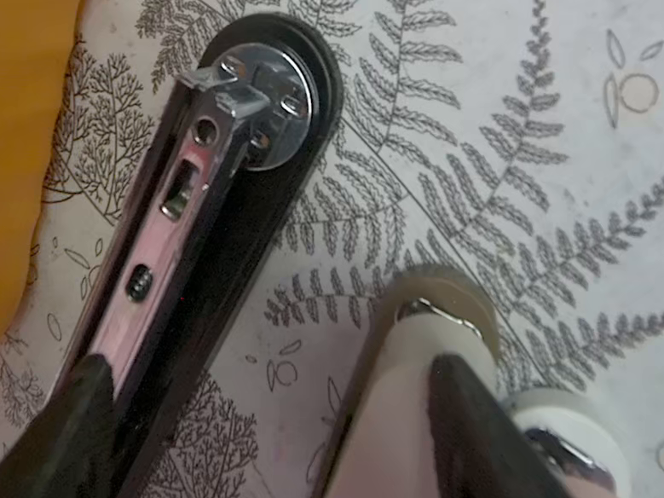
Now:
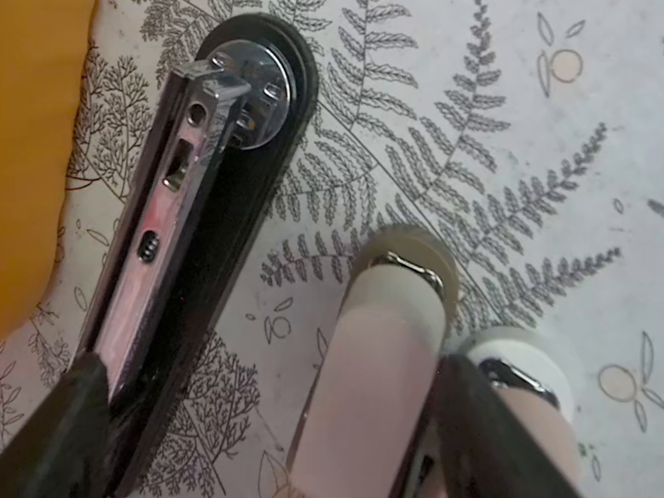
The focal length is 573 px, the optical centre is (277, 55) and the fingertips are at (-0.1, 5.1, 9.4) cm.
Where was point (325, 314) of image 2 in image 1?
[339, 361]
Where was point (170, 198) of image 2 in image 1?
[168, 227]
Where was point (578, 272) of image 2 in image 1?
[639, 331]
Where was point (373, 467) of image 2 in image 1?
out of view
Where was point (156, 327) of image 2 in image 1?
[145, 370]
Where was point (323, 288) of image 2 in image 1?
[337, 332]
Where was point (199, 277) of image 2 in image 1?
[193, 313]
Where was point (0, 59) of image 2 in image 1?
out of view
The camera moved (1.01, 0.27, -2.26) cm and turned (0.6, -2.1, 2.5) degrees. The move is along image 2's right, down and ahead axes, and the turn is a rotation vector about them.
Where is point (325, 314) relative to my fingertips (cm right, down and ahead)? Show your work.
Match in image 1: (339, 361)
Lens distortion: small
Without the rotation = (339, 361) rotated by (-0.6, 2.1, -2.5) degrees = (374, 367)
Parallax in y = 367 − 314 = 53 px
Pixels from centre = 367 − 55 = 312 px
Depth = (focal length × move down − pixels from centre × move ahead) / parallax = (573 × 0.27 − 312 × (-2.26)) / 53 = (154.71 − (-705.12)) / 53 = 859.83 / 53 = 16.2 cm
Right of the camera ≈ 1.4 cm
Down from the camera ≈ 6.8 cm
From the fingertips = (right, down, depth) − fingertips = (1.4, 6.8, 16.2) − (-0.1, 5.1, 9.4) = (1.5, 1.7, 6.8) cm
Is that point where the fingertips would close? no
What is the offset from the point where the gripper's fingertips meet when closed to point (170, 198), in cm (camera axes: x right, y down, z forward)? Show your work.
Match in image 1: (168, 227)
Lens distortion: small
Without the rotation = (168, 227) rotated by (-0.6, 2.1, -2.5) degrees = (197, 237)
Parallax in y = 237 − 198 = 39 px
Pixels from centre = 237 − 55 = 182 px
Depth = (focal length × move down − pixels from centre × move ahead) / parallax = (573 × 0.27 − 182 × (-2.26)) / 39 = (154.71 − (-411.32)) / 39 = 566.03 / 39 = 14.5 cm
Right of the camera ≈ -2.7 cm
Down from the camera ≈ 3.4 cm
From the fingertips = (right, down, depth) − fingertips = (-2.7, 3.4, 14.5) − (-0.1, 5.1, 9.4) = (-2.6, -1.7, 5.1) cm
Is that point where the fingertips would close? no
